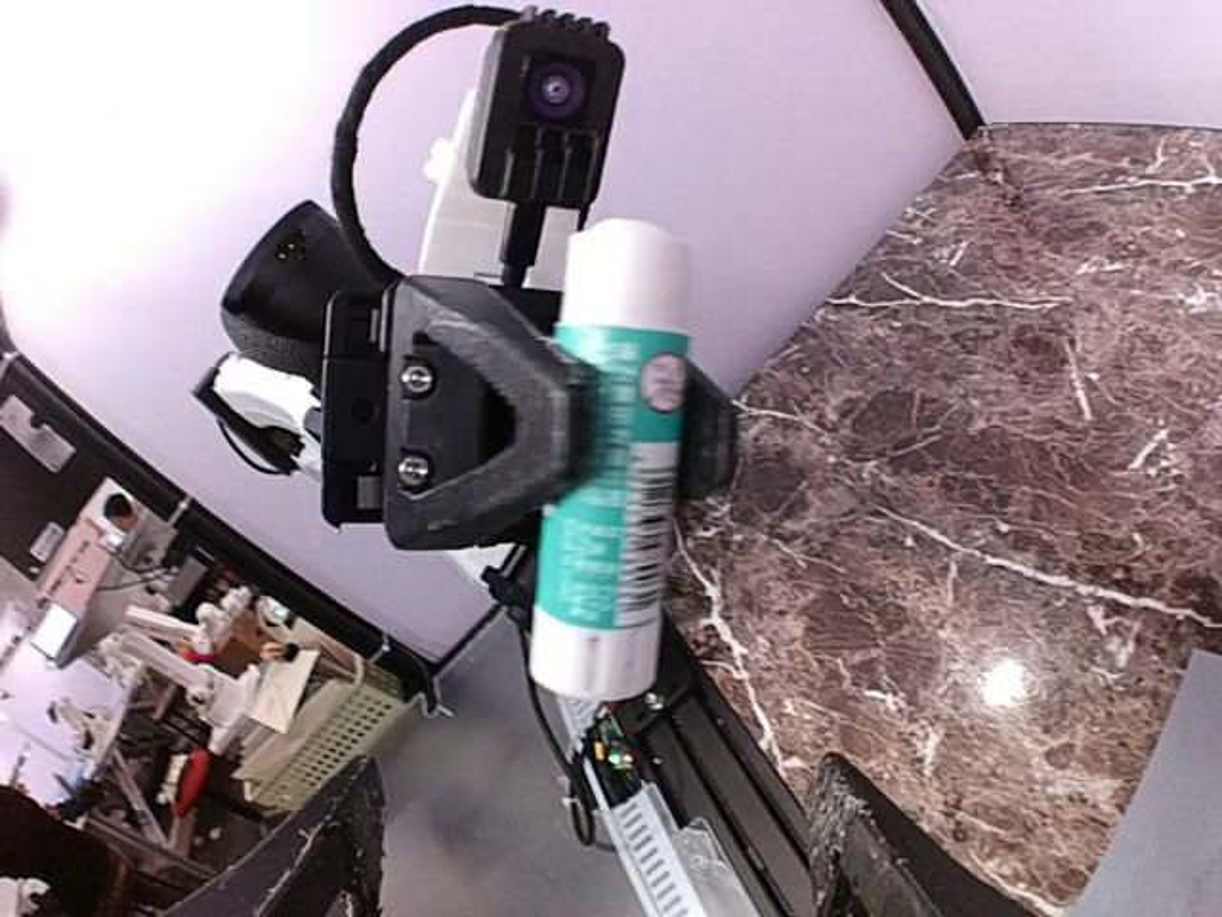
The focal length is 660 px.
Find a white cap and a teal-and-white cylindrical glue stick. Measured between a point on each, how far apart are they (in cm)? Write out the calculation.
White cap: pixel (625, 272), depth ≈ 10.1 cm
Teal-and-white cylindrical glue stick: pixel (604, 543), depth ≈ 10.7 cm
Gap across the image ≈ 4.4 cm
Depth gap = 10.7 − 10.1 = 0.6 cm
Distance = √(gap across the image² + depth gap²) = √(4.4² + 0.6²) = 4.4 cm
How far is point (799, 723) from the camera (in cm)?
39.4
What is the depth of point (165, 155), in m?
0.48
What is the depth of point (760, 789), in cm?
38.3
